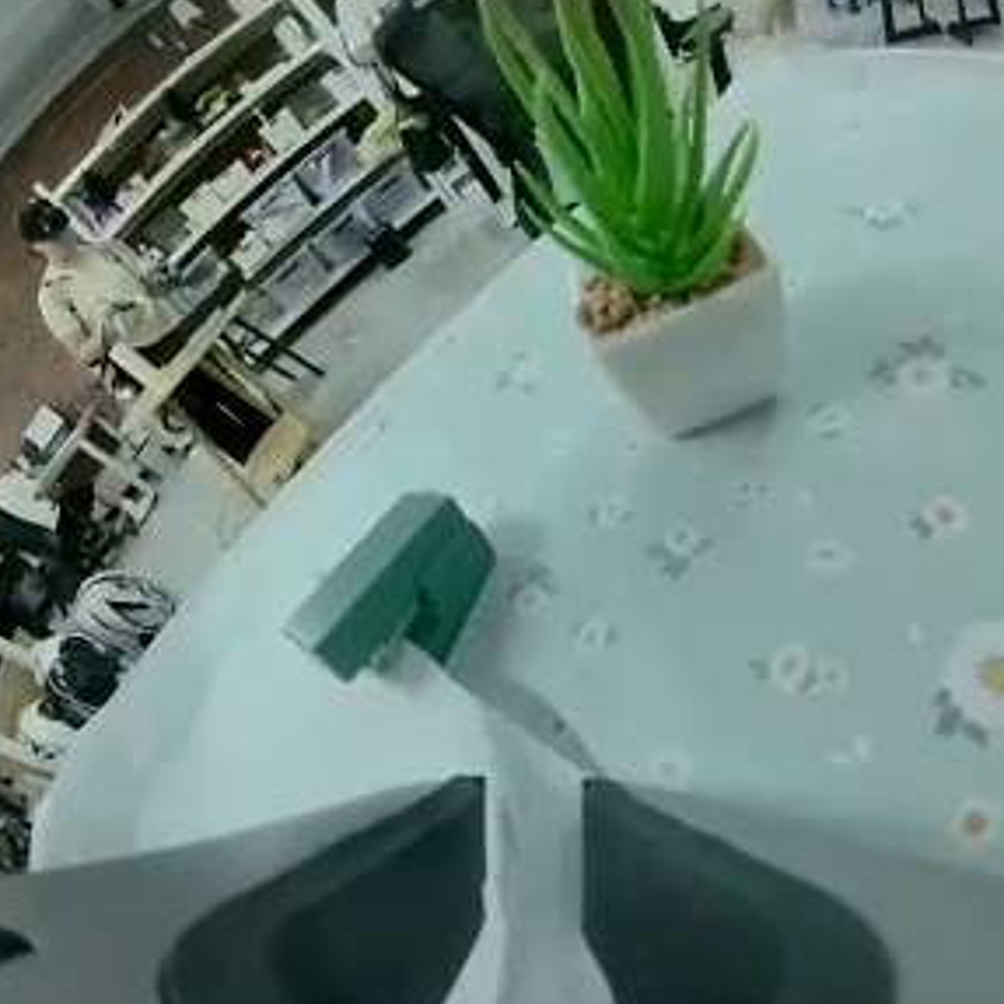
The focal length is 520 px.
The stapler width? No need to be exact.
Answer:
4 centimeters.
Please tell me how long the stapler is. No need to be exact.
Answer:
6 centimeters.
